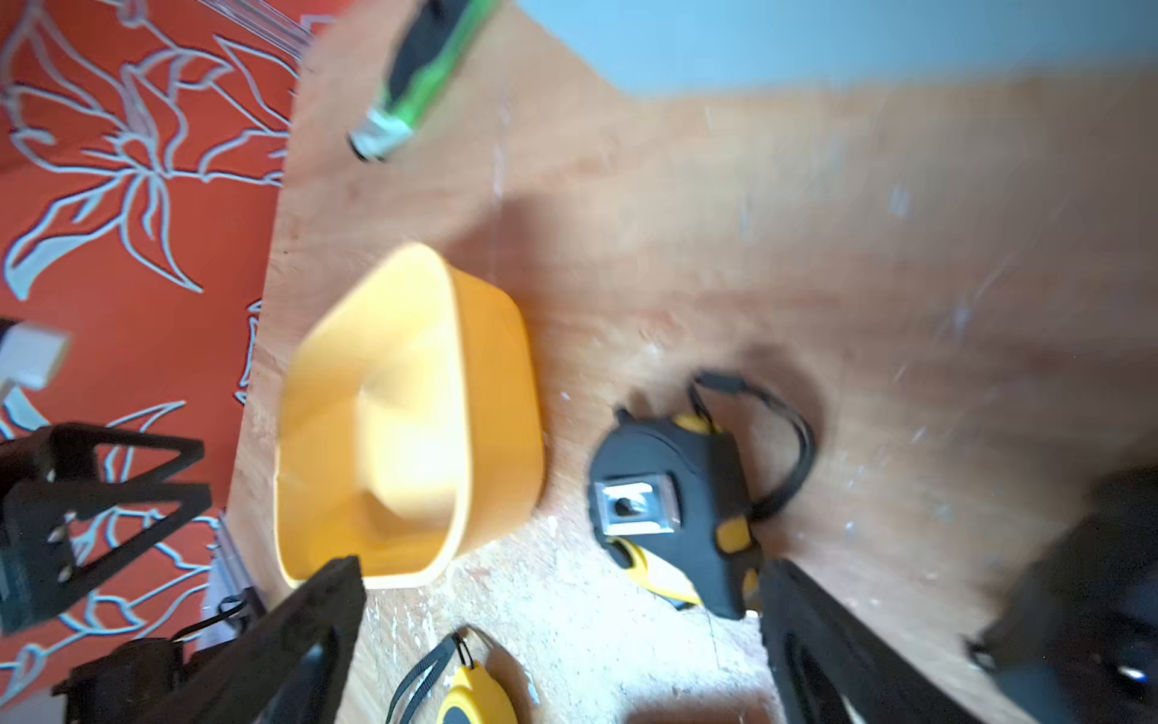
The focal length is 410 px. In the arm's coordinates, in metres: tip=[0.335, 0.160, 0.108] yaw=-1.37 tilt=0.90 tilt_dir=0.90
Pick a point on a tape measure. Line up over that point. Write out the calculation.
Tape measure: at (673, 508)
Where the gripper would land: (684, 533)
Error right in the image ≈ -0.003 m
Error up in the image ≈ 0.008 m
Image right, in the arm's axes = (cos(yaw), sin(yaw)) = (cos(-1.37), sin(-1.37)) = (0.199, -0.980)
Image up, in the arm's axes = (-sin(yaw), cos(yaw)) = (0.980, 0.199)
Move = error right · image right + error up · image up = -0.003 · (0.199, -0.980) + 0.008 · (0.980, 0.199) = (0.007, 0.005) m
Goal = tip + move = (0.335, 0.160) + (0.007, 0.005) = (0.342, 0.165) m
Distance to move = √(0.007² + 0.005²) = 0.009 m
Lined up to begin with (within 0.02 m)? 0.009 < 0.02, so yes
